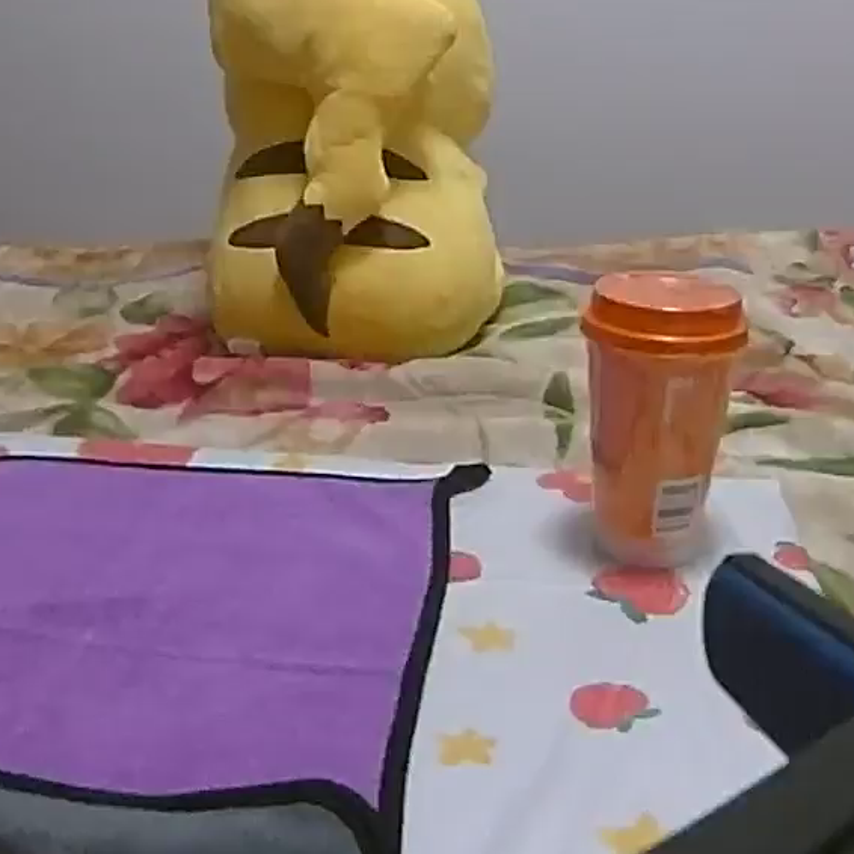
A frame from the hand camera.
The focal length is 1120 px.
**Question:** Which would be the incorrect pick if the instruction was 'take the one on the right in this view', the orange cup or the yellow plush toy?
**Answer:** the yellow plush toy

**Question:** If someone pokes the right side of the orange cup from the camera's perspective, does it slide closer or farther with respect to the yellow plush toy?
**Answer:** closer

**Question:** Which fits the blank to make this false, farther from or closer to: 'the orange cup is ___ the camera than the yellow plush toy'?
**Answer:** farther from

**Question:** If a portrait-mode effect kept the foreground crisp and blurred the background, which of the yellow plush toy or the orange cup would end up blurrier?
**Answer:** the yellow plush toy

